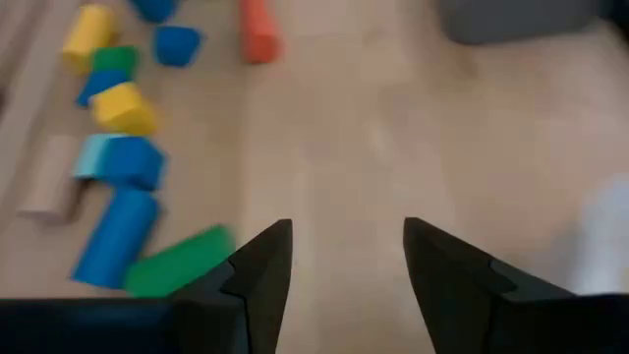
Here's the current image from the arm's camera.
I can touch the yellow block located at (92, 33) with my fingertips by moving 0.215 m to the left, 0.078 m up and 0.219 m forward.
Lining my fingers up with the yellow cube located at (123, 112) takes a sideways move of 0.155 m to the left.
The axial distance from the jaws to the yellow cube located at (123, 112) is 0.140 m.
In the tool frame, the up-or-down offset from the tool line to the yellow cube located at (123, 112) is 0.019 m up.
